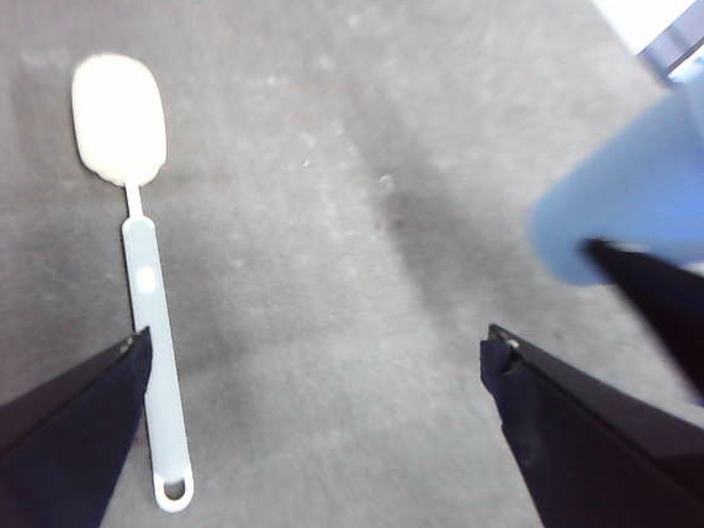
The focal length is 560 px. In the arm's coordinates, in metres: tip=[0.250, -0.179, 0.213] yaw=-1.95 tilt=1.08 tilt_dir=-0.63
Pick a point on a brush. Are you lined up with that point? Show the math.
Brush: at (149, 305)
Going straight down, the gripper lands at: (150, 519)
Error right in the image ≈ -0.024 m
Error up in the image ≈ 0.108 m
Image right, in the arm's axes = (cos(yaw), sin(yaw)) = (cos(-1.95), sin(-1.95)) = (-0.370, -0.929)
Image up, in the arm's axes = (-sin(yaw), cos(yaw)) = (0.929, -0.370)
Move = error right × image right + error up × image up = -0.024 × (-0.370, -0.929) + 0.108 × (0.929, -0.370) = (0.109, -0.018) m
Goal = tip + move = (0.250, -0.179) + (0.109, -0.018) = (0.359, -0.197) m
Distance to move = √(0.109² + (-0.018)²) = 0.110 m
Lined up (within 0.02 m)? 0.110 ≥ 0.02, so no
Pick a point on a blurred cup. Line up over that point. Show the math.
Blurred cup: at (644, 189)
Going straight down, the gripper lands at: (150, 519)
Error right in the image ≈ 0.128 m
Error up in the image ≈ 0.084 m
Image right, in the arm's axes = (cos(yaw), sin(yaw)) = (cos(-1.95), sin(-1.95)) = (-0.370, -0.929)
Image up, in the arm's axes = (-sin(yaw), cos(yaw)) = (0.929, -0.370)
Move = error right × image right + error up × image up = 0.128 × (-0.370, -0.929) + 0.084 × (0.929, -0.370) = (0.031, -0.150) m
Goal = tip + move = (0.250, -0.179) + (0.031, -0.150) = (0.281, -0.329) m
Distance to move = √(0.031² + (-0.150)²) = 0.153 m
Already lined up (within 0.02 m)? 0.153 ≥ 0.02, so no
